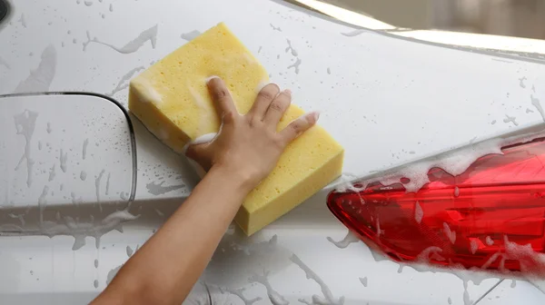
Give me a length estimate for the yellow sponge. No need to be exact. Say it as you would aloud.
twenty-six centimetres
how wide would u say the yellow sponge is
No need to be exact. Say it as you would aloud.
fifteen centimetres
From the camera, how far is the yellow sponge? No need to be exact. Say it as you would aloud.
one hundred seven centimetres
